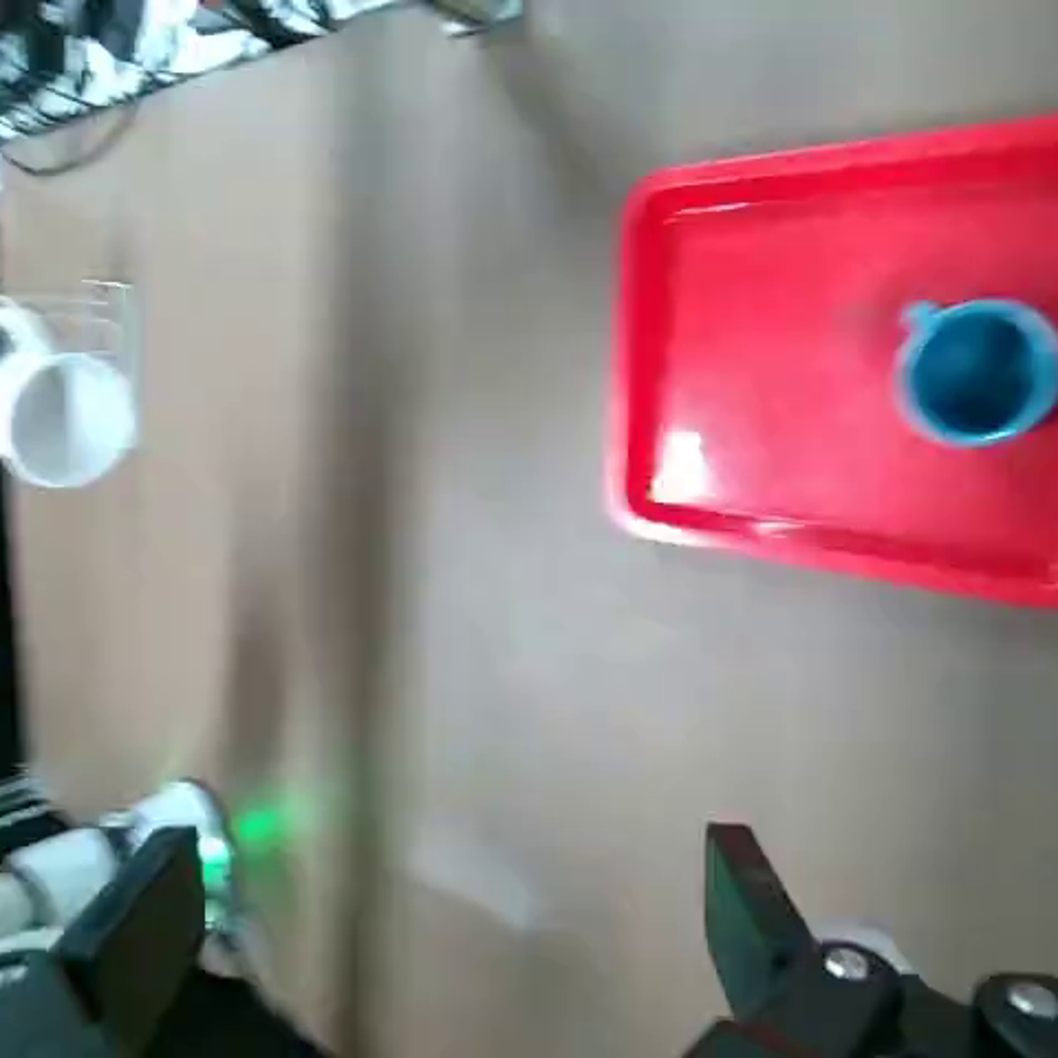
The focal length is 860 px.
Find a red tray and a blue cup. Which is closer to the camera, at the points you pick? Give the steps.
Red tray: pixel (776, 265), depth ≈ 58.0 cm
Blue cup: pixel (981, 373), depth ≈ 50.2 cm
Comparison: 50.2 < 58.0
Closer to the camera: blue cup
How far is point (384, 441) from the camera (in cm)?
86.7
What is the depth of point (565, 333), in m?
0.70
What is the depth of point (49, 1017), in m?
0.09
